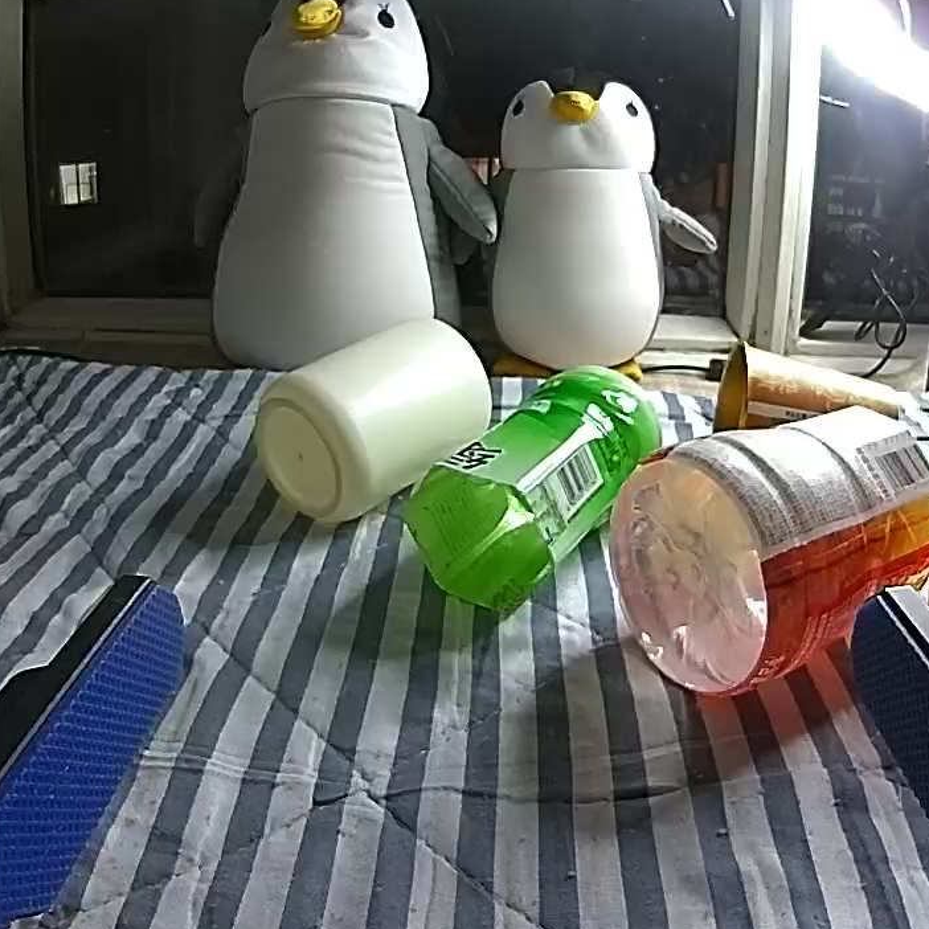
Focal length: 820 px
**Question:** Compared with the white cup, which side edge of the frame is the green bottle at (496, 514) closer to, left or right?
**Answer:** right

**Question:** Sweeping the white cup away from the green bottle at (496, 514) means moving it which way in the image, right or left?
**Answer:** left

